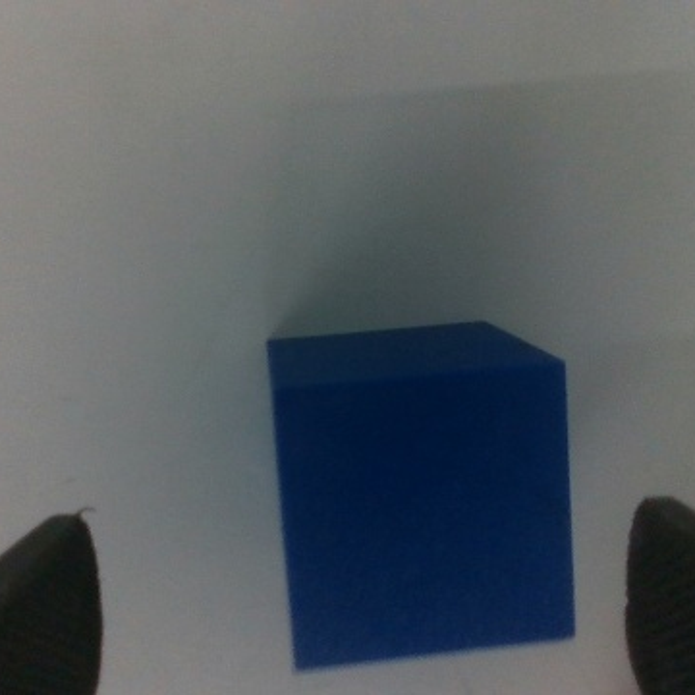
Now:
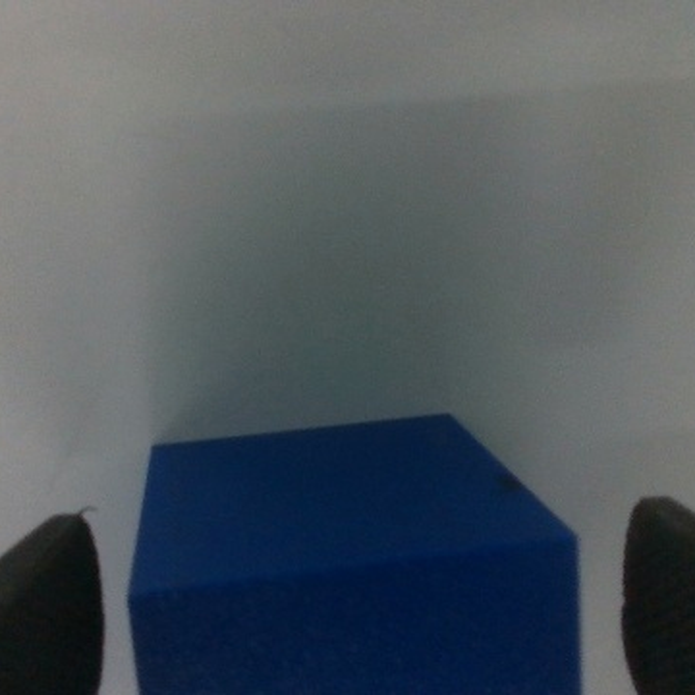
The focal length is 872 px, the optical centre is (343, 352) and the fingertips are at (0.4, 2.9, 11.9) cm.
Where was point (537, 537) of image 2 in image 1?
[539, 362]
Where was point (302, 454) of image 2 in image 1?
[378, 343]
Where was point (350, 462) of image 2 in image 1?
[413, 346]
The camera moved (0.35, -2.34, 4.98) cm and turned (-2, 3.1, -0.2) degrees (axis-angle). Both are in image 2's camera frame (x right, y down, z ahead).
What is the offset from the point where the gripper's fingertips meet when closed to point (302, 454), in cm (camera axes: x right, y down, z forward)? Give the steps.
Match in image 1: (378, 343)
Lens distortion: small
Without the rotation = (378, 343) rotated by (2, -3.1, 0.2) degrees = (331, 313)
Disparity in y = 313 - 454 = -141 px
Pixels from centre = 313 - 352 = -39 px
Depth = (focal length * move down - pixels from centre * move ahead) / disparity = (872 * (-2.34) - (-39) * 4.98) / (-141) = (-2040.48 - (-194.22)) / (-141) = -1846.26 / (-141) = 13.1 cm
Right of the camera = (x - centre x) * depth / focal length = (302 - 343) * 13.1 / 872 = -0.6 cm
Down from the camera = (y - centre y) * depth / focal length = (454 - 352) * 13.1 / 872 = 1.5 cm
From the fingertips = (right, down, depth) - fingertips = (-0.6, 1.5, 13.1) - (0.4, 2.9, 11.9) = (-1.0, -1.4, 1.2) cm
Would the fingertips close on that exact spot? no
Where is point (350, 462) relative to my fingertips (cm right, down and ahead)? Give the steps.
Match in image 1: (413, 346)
Lens distortion: small
Without the rotation = (413, 346) rotated by (2, -3.1, 0.2) degrees = (366, 316)
Disparity in y = 316 - 462 = -146 px
Pixels from centre = 316 - 352 = -36 px
Depth = (focal length * move down - pixels from centre * move ahead) / disparity = (872 * (-2.34) - (-36) * 4.98) / (-146) = (-2040.48 - (-179.28)) / (-146) = -1861.2 / (-146) = 12.7 cm
Right of the camera = (x - centre x) * depth / focal length = (350 - 343) * 12.7 / 872 = 0.1 cm
Down from the camera = (y - centre y) * depth / focal length = (462 - 352) * 12.7 / 872 = 1.6 cm
From the fingertips = (right, down, depth) - fingertips = (0.1, 1.6, 12.7) - (0.4, 2.9, 11.9) = (-0.3, -1.3, 0.8) cm
Would the fingertips close on that exact spot? maybe
